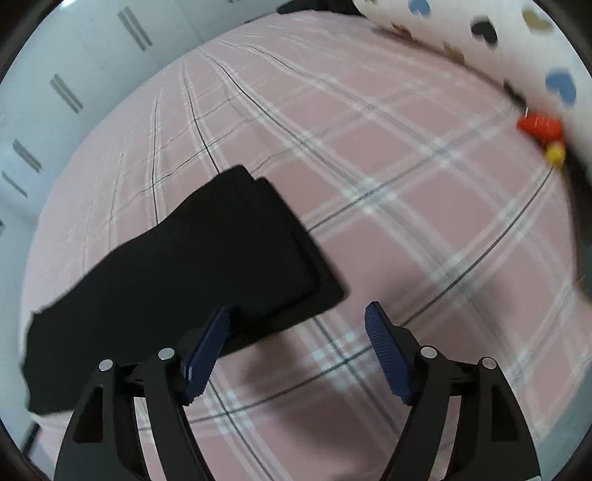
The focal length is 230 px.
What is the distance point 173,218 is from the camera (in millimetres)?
200

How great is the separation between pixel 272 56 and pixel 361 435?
574 mm

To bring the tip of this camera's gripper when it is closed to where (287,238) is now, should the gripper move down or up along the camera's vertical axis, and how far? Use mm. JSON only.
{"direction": "up", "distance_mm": 44}

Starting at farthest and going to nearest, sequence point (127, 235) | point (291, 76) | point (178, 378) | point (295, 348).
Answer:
point (291, 76)
point (127, 235)
point (295, 348)
point (178, 378)

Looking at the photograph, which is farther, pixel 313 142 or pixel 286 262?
pixel 313 142

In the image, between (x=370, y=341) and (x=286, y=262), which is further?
(x=286, y=262)

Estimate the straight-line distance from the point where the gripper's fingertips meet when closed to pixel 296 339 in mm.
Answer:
19

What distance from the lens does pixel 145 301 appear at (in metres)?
0.170

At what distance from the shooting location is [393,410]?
0.098m

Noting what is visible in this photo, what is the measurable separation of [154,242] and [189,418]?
0.166m

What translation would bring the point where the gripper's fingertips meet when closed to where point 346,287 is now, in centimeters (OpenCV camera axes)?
(2.9, -1.3, 0.9)

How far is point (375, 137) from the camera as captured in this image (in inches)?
7.21

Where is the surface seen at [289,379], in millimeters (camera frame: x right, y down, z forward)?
(-5, 79, 122)

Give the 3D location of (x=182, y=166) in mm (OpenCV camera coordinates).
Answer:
(-142, -102, 243)

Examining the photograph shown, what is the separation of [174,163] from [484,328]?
35.6cm

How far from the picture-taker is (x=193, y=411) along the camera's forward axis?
12.7 cm

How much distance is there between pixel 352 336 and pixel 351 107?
0.227 meters

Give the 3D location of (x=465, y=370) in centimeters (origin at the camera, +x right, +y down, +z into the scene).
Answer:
(6.6, 4.8, 6.2)

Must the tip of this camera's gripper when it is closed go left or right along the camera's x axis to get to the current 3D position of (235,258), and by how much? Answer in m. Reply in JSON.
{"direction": "left", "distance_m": 0.046}

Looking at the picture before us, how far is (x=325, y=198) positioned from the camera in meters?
0.170

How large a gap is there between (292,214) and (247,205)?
0.039 metres

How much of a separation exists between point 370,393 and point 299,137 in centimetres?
22.4

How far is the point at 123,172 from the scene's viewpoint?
0.308 m

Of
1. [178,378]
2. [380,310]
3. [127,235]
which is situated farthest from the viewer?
[127,235]

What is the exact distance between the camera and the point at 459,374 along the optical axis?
0.197 ft

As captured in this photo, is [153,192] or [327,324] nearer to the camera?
[327,324]

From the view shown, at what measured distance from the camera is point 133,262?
195mm
